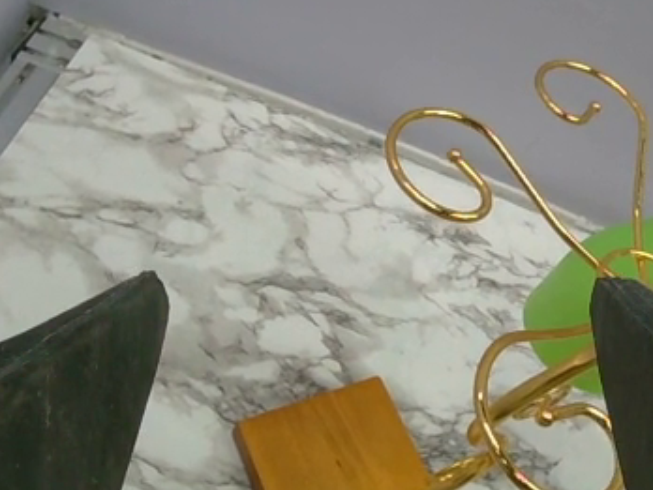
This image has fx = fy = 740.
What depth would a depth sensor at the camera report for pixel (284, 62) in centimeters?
74.6 cm
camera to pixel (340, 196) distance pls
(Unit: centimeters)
71.1 cm
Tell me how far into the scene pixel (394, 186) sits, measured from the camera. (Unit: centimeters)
74.4 cm
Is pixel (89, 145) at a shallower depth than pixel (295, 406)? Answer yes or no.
no
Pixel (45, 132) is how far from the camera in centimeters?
64.2 cm
